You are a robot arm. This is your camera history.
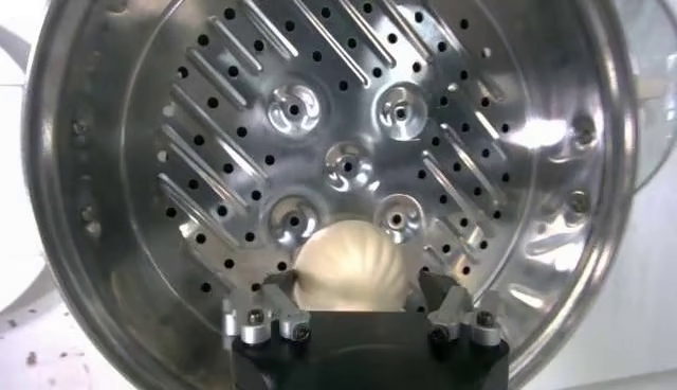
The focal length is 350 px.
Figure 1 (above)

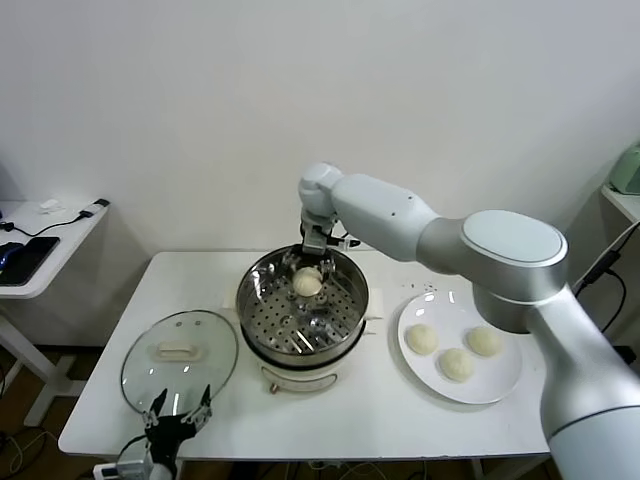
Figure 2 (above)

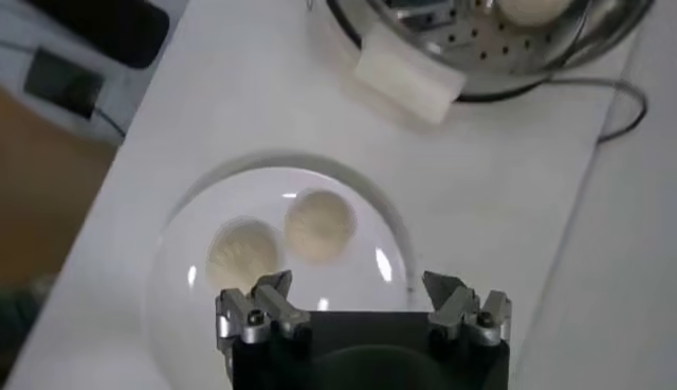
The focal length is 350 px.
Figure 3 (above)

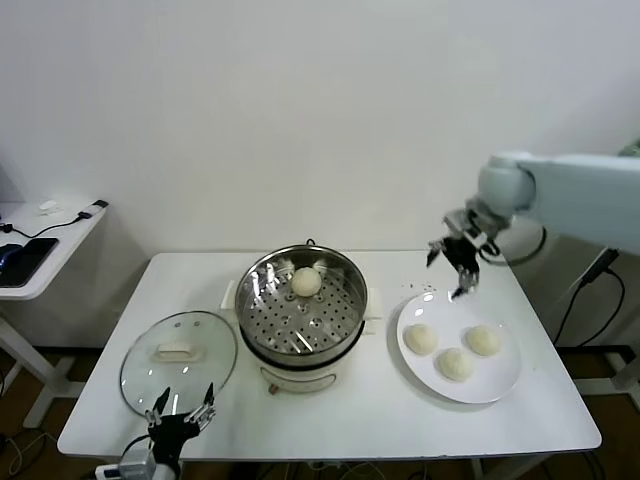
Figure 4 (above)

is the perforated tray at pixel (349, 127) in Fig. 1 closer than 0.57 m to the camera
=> Yes
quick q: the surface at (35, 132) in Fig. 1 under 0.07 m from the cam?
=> No
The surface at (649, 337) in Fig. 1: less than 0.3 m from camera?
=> No
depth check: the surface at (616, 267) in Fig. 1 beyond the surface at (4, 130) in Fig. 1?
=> Yes
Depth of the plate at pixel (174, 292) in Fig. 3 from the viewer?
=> Around 0.407 m
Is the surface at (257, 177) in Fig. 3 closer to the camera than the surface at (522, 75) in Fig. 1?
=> No
